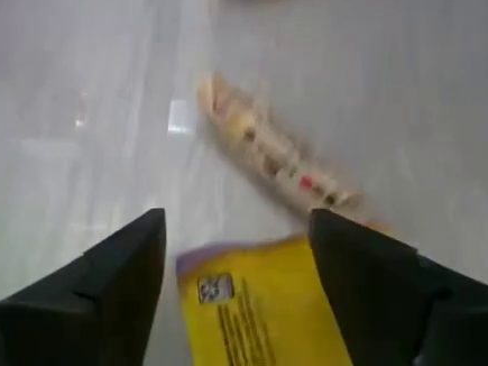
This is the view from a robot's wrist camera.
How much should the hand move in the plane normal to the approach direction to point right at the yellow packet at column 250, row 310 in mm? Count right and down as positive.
(5, 32)
